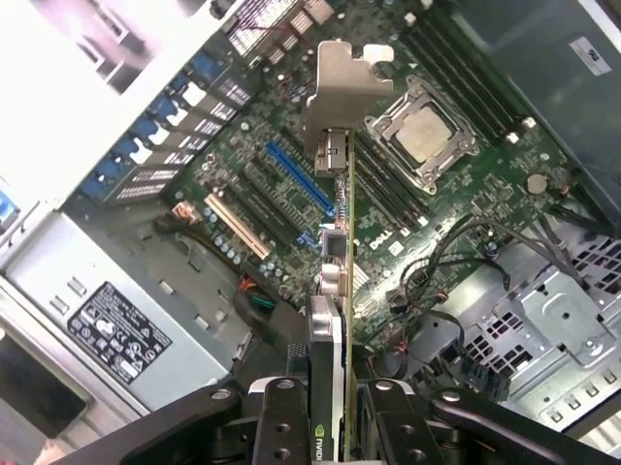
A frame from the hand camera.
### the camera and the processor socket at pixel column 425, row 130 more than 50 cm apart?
no

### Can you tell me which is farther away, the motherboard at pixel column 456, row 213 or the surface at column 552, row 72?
the motherboard at pixel column 456, row 213

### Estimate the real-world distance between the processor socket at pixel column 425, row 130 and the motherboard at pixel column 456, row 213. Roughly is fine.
9 cm

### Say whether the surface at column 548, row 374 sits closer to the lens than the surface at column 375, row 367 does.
yes

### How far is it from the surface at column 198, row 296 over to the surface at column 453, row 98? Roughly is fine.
30 cm

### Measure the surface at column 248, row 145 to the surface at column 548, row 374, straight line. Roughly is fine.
35 cm

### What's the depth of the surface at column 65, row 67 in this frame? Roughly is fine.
40 cm

